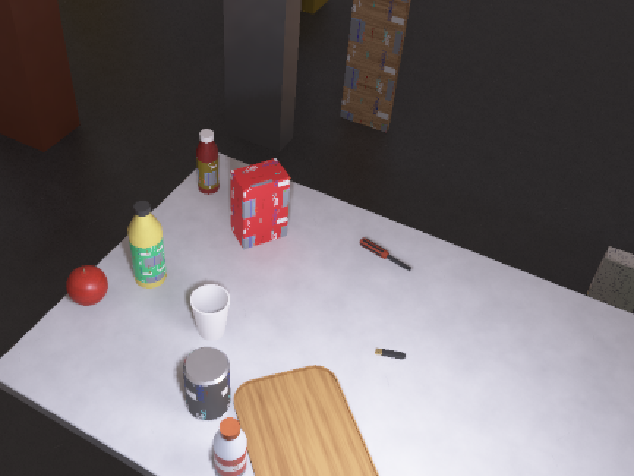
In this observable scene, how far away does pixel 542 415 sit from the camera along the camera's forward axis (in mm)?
1270

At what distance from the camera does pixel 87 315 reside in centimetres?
133.9

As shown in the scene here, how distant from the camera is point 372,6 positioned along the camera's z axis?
2.75m

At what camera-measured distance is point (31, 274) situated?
240.4cm

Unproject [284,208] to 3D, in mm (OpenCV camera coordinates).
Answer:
(-66, -60, 1464)

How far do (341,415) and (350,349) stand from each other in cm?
13.8

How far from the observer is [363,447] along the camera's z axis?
1.20 metres

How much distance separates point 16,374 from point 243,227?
496mm

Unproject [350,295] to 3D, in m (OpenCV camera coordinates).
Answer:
(0.064, 0.110, 1.424)

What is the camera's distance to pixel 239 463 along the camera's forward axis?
109.8cm

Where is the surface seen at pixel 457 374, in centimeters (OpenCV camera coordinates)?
(24.6, 23.8, 131.4)

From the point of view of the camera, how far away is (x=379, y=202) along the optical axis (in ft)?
9.13

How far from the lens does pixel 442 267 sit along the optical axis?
1.49m

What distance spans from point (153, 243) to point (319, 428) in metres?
0.44

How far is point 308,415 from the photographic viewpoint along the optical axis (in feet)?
4.03
